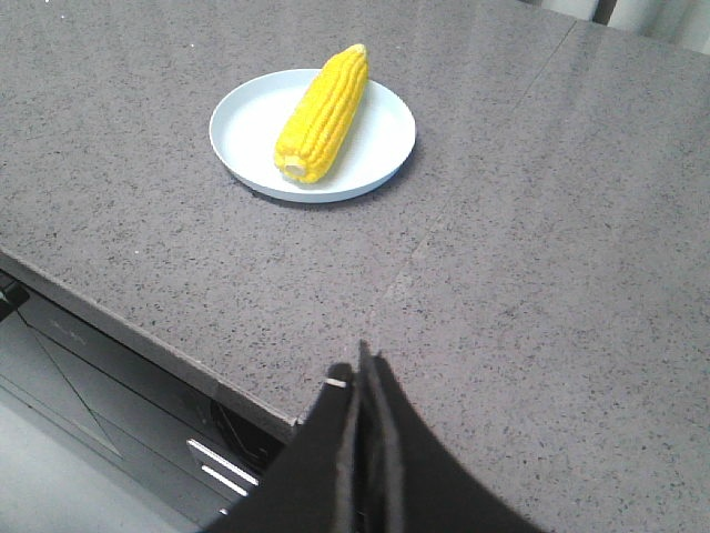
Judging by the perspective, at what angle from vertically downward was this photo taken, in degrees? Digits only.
40
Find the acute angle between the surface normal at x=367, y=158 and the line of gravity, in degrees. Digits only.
4
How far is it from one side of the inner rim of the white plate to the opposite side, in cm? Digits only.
17.4
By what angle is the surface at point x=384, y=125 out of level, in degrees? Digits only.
24
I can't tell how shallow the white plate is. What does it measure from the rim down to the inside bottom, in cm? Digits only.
1.8
